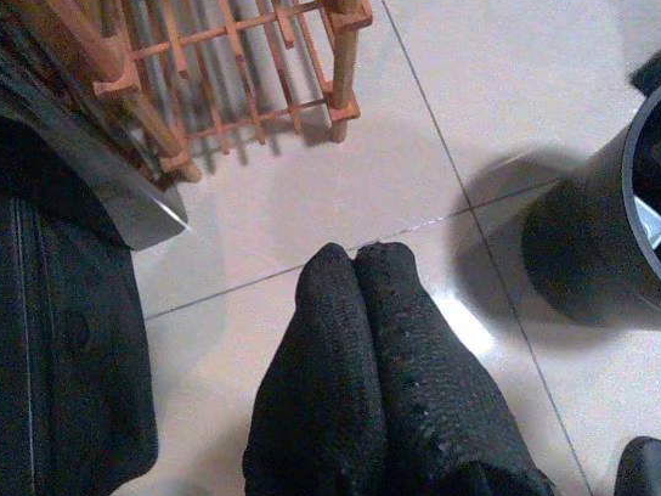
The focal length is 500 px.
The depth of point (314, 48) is 0.703 m.
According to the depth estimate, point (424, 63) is 0.715 m from the camera.
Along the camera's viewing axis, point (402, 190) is 0.684 m out.
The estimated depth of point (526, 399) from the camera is 0.640 m.
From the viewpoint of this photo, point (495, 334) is 0.654 m away.
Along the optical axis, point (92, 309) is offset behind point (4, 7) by 0.197 m.
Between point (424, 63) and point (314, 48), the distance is 0.162 m.
